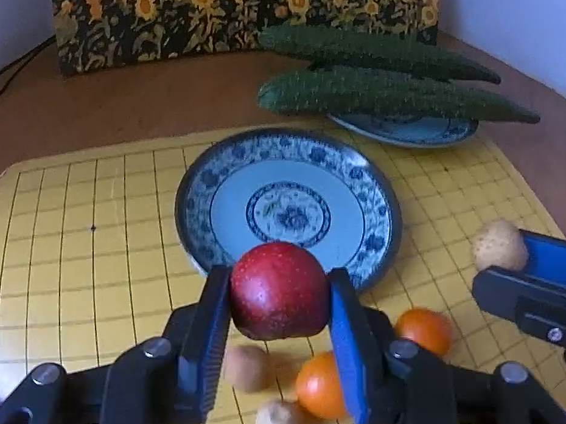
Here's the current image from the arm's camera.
The red apple near 279,286 has a width of 0.03 m.
Looking through the camera, the red apple near 279,286 is about 0.10 m away.
The distance between the lens and the blue-and-white plate near 306,190 is 0.26 m.
